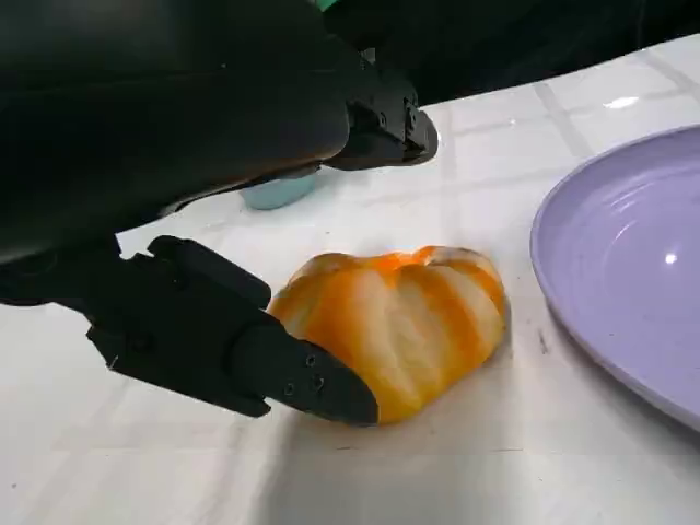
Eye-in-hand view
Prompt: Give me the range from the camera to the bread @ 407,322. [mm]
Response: Roughly 164 millimeters from the viewpoint.

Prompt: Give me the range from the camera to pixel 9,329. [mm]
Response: Roughly 317 millimeters from the viewpoint.

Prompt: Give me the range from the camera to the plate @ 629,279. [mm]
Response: Roughly 192 millimeters from the viewpoint.

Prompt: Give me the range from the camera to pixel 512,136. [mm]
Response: Roughly 341 millimeters from the viewpoint.

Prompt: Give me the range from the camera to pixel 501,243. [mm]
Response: Roughly 243 millimeters from the viewpoint.

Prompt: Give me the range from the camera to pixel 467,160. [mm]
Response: Roughly 330 millimeters from the viewpoint.

